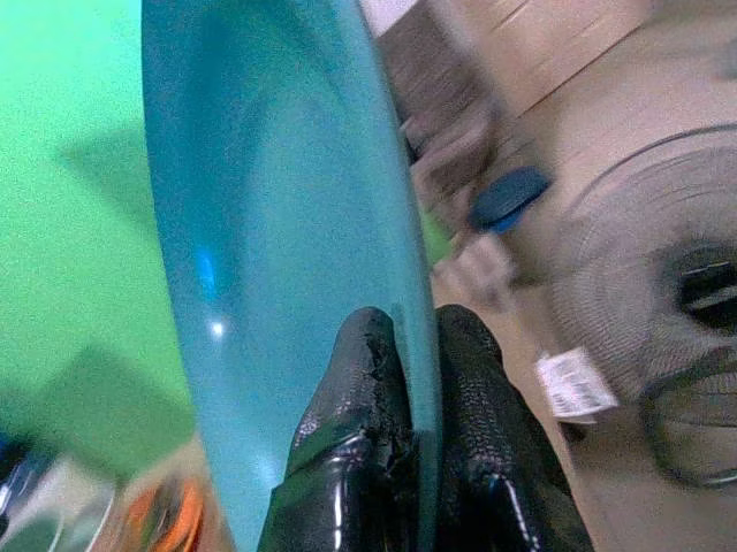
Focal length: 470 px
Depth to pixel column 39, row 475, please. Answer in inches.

23.8 in

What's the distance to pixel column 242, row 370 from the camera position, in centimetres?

19.3 cm

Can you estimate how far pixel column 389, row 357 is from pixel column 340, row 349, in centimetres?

0.9 cm

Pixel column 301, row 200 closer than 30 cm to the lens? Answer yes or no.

Yes

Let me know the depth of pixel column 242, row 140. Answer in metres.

0.151 m

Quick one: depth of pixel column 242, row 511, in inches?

7.1 in

